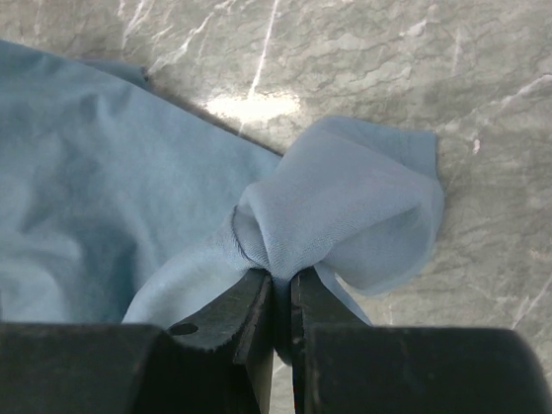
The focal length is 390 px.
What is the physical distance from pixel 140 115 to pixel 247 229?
0.625ft

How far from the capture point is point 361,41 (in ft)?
0.821

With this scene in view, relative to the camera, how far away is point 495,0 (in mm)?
226

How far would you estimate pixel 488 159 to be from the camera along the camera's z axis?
0.794ft

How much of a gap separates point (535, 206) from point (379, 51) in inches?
5.59

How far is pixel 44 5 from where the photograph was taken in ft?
1.005

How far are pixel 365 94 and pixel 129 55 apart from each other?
17.7 centimetres

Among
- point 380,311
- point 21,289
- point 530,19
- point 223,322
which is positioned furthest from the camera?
point 21,289

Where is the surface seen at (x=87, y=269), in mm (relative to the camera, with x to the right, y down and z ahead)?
(-138, 46, 292)

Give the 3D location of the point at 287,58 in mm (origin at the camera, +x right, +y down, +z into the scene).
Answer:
(8, -101, 265)

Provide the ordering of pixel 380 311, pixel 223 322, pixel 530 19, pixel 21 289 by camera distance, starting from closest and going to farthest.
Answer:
pixel 223 322
pixel 530 19
pixel 380 311
pixel 21 289

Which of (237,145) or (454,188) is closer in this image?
(454,188)

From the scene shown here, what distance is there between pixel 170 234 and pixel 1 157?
13.3 centimetres

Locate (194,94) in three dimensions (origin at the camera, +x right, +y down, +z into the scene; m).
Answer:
(-0.059, -0.082, 0.287)

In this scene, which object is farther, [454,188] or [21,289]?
[21,289]

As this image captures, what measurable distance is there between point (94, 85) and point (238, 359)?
270 mm

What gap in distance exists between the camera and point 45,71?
0.291 m

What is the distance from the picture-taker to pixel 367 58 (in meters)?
0.251

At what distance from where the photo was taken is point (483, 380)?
0.098ft

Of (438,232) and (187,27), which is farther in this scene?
(187,27)

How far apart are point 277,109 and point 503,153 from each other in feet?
0.497

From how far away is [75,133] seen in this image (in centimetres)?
29.2

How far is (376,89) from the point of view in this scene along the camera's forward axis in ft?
0.829
